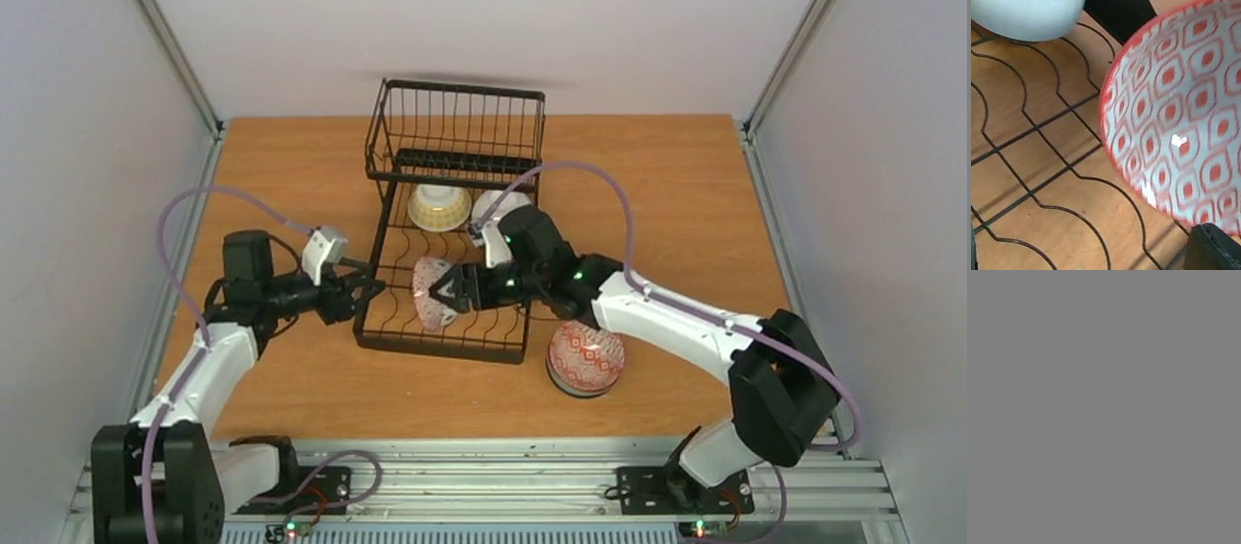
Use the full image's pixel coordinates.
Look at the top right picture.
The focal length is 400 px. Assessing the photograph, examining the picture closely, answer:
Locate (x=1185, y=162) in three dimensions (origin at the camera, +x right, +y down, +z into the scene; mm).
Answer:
(40, 14, 210)

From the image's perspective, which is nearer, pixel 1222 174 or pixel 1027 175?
pixel 1222 174

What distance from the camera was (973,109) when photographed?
0.968 ft

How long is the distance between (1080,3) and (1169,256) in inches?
8.48

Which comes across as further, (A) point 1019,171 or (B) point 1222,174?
(A) point 1019,171

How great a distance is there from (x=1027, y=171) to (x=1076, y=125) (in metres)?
0.061

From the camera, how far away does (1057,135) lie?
0.313 meters

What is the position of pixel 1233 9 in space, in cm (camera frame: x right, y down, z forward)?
(5.3, -5.3, 16.8)

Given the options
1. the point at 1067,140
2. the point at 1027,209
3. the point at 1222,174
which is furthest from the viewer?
the point at 1067,140

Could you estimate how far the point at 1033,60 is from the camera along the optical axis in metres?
0.346

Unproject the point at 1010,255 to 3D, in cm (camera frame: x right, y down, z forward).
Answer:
(-5.9, 7.4, 24.7)

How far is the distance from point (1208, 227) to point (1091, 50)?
31.0cm

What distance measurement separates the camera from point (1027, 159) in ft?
0.952

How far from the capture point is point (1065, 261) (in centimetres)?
25.9

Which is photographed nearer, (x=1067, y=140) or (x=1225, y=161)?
(x=1225, y=161)

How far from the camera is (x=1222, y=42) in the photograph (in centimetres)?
18.3

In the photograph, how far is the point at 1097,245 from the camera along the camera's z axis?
274 mm

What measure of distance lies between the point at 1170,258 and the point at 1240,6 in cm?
18.8

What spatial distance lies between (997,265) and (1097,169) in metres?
0.104

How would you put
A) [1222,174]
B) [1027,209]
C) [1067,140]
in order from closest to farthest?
1. [1222,174]
2. [1027,209]
3. [1067,140]

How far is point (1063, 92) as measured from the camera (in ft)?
1.113

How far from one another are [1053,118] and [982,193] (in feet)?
0.283

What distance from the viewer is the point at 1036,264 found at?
0.251 meters
